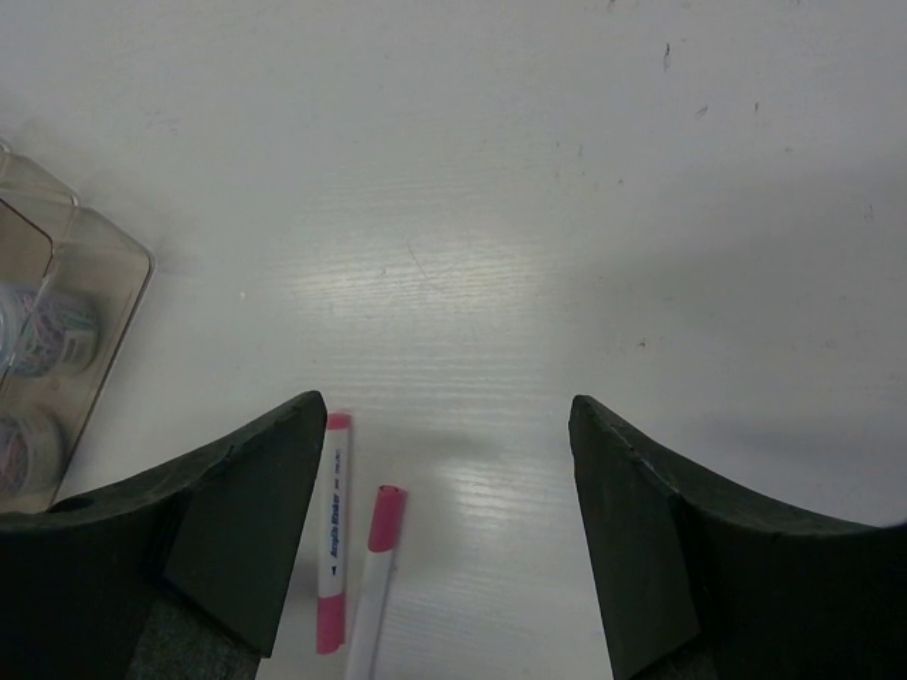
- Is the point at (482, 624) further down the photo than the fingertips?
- Yes.
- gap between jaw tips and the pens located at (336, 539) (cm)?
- About 17.3cm.
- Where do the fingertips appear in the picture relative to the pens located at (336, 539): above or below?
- Above.
